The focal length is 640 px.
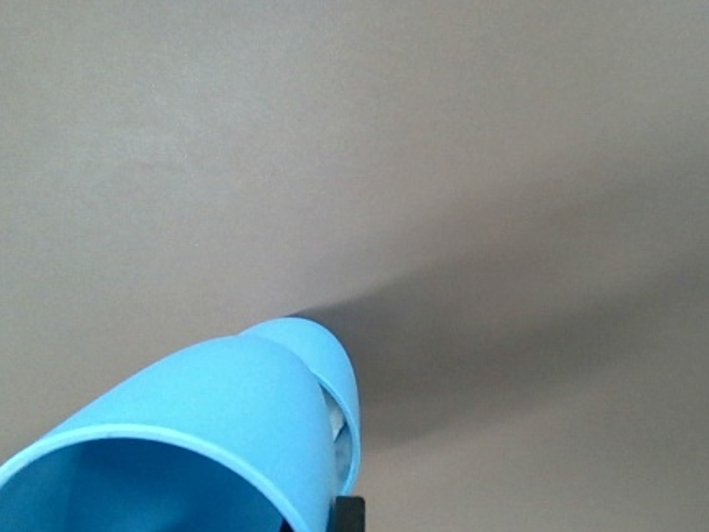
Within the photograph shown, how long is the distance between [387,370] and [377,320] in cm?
2.8

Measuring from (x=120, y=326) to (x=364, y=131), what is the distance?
0.535 ft

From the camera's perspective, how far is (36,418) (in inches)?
13.67

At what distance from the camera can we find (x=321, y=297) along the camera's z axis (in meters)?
0.329

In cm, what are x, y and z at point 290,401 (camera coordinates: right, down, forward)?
(-1.6, 3.4, 15.5)

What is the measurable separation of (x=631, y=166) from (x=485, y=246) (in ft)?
0.266

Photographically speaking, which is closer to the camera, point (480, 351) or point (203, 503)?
point (203, 503)

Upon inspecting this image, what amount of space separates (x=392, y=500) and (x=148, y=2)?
0.284m

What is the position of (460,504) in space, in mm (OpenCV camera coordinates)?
(59, 134, 345)

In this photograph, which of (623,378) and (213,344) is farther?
(623,378)

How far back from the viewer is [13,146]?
324 mm

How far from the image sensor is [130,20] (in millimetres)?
312

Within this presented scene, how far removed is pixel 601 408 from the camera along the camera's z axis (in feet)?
1.090

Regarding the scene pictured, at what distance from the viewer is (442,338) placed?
0.330 m

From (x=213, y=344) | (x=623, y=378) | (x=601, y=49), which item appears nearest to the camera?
(x=213, y=344)

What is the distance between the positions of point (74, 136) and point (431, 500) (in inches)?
10.53

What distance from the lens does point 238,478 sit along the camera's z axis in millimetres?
218

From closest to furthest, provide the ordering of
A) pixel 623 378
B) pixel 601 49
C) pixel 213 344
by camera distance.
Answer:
pixel 213 344 → pixel 601 49 → pixel 623 378

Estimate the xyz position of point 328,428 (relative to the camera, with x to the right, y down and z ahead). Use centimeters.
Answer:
(-0.7, 4.5, 17.4)

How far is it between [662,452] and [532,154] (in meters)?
0.177

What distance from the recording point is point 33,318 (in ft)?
1.109

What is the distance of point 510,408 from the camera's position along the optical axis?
33.4 centimetres

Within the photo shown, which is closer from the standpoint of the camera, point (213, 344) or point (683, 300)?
point (213, 344)
